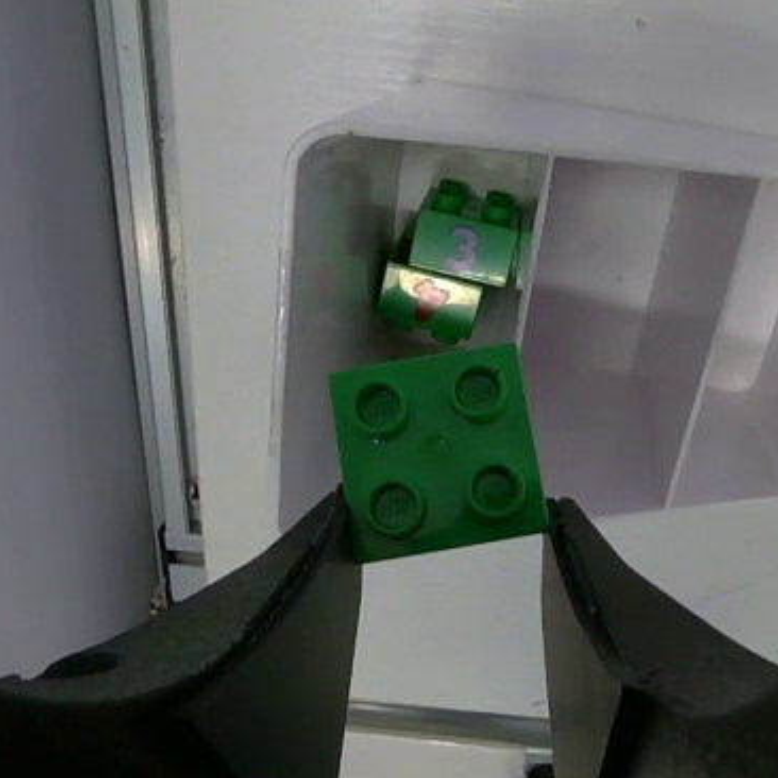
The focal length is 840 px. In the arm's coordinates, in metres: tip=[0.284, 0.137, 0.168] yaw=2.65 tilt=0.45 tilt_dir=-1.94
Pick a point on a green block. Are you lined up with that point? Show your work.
Green block: pixel (441, 453)
Spot straight below the gripper: (452, 510)
Error right in the image ≈ -0.001 m
Error up in the image ≈ 0.017 m
Image right, in the arm's axes = (cos(yaw), sin(yaw)) = (cos(2.65), sin(2.65)) = (-0.882, 0.472)
Image up, in the arm's axes = (-sin(yaw), cos(yaw)) = (-0.472, -0.882)
Move = error right × image right + error up × image up = -0.001 × (-0.882, 0.472) + 0.017 × (-0.472, -0.882) = (-0.007, -0.015) m
Goal = tip + move = (0.284, 0.137) + (-0.007, -0.015) = (0.277, 0.122) m
Length of the move = √((-0.007)² + (-0.015)²) = 0.017 m
Lined up (within 0.02 m)? 0.017 < 0.02, so yes
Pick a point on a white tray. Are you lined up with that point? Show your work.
White tray: pixel (660, 156)
Spot straight below the gripper: (452, 510)
Error right in the image ≈ 0.039 m
Error up in the image ≈ 0.054 m
Image right, in the arm's axes = (cos(yaw), sin(yaw)) = (cos(2.65), sin(2.65)) = (-0.882, 0.472)
Image up, in the arm's axes = (-sin(yaw), cos(yaw)) = (-0.472, -0.882)
Move = error right × image right + error up × image up = 0.039 × (-0.882, 0.472) + 0.054 × (-0.472, -0.882) = (-0.060, -0.029) m
Goal = tip + move = (0.284, 0.137) + (-0.060, -0.029) = (0.224, 0.108) m
Length of the move = √((-0.060)² + (-0.029)²) = 0.067 m
Lined up (within 0.02 m)? 0.067 ≥ 0.02, so no
